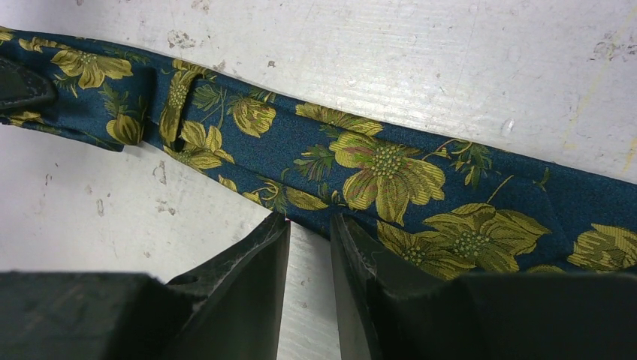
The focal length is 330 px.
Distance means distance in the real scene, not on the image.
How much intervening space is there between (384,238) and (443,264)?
24 millimetres

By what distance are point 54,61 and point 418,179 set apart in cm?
20.0

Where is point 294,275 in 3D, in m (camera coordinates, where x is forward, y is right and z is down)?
(0.163, -0.011, 0.048)

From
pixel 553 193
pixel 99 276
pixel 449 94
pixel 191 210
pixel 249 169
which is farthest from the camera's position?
pixel 191 210

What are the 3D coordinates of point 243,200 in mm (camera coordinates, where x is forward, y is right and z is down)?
(174, -39, 11)

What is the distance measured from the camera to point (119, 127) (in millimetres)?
177

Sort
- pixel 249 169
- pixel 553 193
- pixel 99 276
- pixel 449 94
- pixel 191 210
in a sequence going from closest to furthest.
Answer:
pixel 99 276 < pixel 553 193 < pixel 449 94 < pixel 249 169 < pixel 191 210

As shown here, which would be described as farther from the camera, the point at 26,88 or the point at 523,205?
the point at 26,88

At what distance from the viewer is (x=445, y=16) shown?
136 mm

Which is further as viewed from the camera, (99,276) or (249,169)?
(249,169)

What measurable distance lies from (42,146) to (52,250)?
0.08 meters

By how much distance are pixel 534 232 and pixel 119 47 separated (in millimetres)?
239

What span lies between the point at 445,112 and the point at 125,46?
0.634 feet

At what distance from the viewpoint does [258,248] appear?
3.81 inches

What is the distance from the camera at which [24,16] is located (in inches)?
9.86

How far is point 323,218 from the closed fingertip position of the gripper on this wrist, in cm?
0.6

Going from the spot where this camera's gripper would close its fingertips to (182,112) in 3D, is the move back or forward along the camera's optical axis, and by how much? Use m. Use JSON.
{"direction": "forward", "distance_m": 0.026}

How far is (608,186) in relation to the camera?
0.354ft

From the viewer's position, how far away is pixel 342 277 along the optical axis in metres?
0.11

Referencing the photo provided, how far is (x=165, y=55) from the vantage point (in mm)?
194

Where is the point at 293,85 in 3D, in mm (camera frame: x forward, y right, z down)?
(163, -11, -47)

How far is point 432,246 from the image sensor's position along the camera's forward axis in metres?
0.13

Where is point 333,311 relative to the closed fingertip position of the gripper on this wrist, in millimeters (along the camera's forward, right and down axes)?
(6, 11, 45)

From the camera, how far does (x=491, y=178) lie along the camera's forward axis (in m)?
0.12

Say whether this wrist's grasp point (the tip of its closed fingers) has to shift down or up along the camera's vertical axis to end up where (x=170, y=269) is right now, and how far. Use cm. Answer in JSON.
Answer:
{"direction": "down", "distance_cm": 3.6}

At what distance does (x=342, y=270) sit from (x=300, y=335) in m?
0.07

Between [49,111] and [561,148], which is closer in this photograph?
[561,148]
